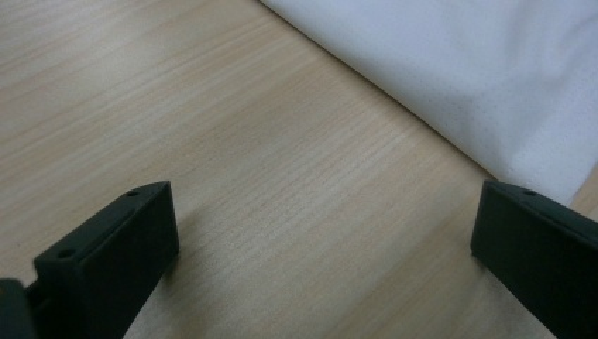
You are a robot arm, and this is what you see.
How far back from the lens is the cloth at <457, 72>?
13 centimeters
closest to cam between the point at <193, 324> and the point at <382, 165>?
The point at <193, 324>
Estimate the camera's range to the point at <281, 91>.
13 centimeters
